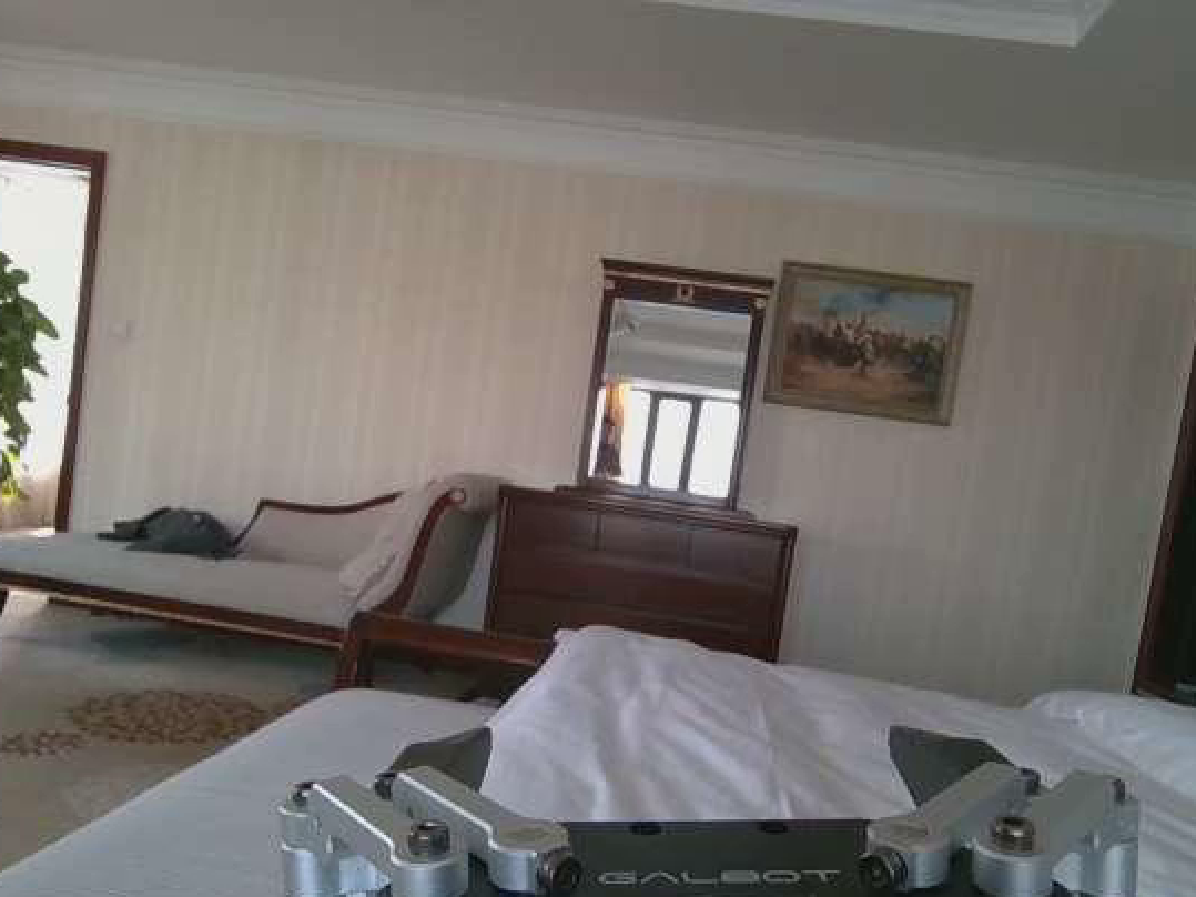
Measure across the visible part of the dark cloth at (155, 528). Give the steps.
Actual span ≈ 46.1 cm
Opposite edges: (115, 525), (230, 536)
Span in the image = √((230 − 115)² + (536 − 525)²) = 116 px
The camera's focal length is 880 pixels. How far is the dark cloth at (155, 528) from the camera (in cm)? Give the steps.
Depth = focal length × actual span ÷ span in the image = 880 × 46.1 ÷ 116 = 349.7 cm
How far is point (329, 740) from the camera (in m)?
1.476
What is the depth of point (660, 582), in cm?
330.7
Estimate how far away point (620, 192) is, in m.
3.683
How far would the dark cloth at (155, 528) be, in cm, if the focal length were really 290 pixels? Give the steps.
Depth = focal length × actual span ÷ span in the image = 290 × 46.1 ÷ 116 = 115.2 cm
